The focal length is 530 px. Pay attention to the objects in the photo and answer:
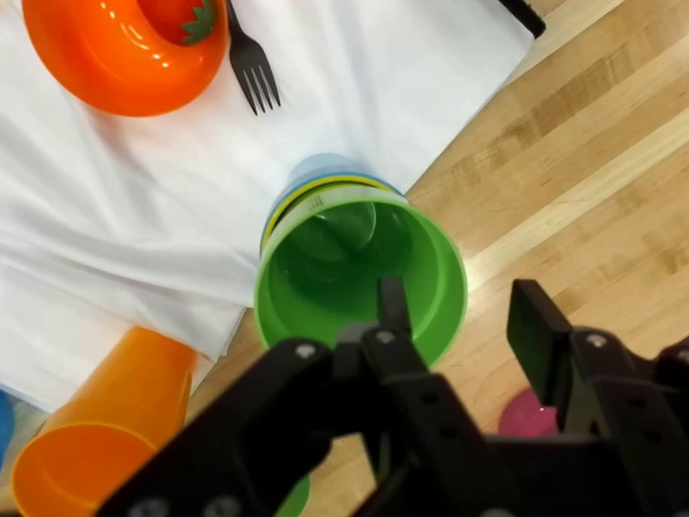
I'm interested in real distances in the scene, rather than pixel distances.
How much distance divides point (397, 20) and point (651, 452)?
36.3 centimetres

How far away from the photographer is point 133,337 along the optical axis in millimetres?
420

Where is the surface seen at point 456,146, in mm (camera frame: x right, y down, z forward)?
(90, -89, 415)

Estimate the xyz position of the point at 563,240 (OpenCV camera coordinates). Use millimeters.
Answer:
(191, -16, 450)

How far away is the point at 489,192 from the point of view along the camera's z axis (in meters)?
0.430

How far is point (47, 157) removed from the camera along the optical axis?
15.31 inches

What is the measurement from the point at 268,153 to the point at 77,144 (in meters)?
0.135

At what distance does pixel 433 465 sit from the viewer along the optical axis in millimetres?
77

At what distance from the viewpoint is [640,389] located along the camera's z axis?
0.097 m

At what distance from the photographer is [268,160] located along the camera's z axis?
404 mm

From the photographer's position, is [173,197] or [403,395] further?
[173,197]

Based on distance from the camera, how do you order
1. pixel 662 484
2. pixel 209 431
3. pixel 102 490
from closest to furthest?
1. pixel 662 484
2. pixel 209 431
3. pixel 102 490

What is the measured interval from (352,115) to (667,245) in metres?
0.307

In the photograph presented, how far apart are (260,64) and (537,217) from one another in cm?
25.5

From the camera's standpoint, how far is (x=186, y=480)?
82 mm

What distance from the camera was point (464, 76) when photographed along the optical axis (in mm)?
396

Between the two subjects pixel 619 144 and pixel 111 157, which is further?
pixel 619 144
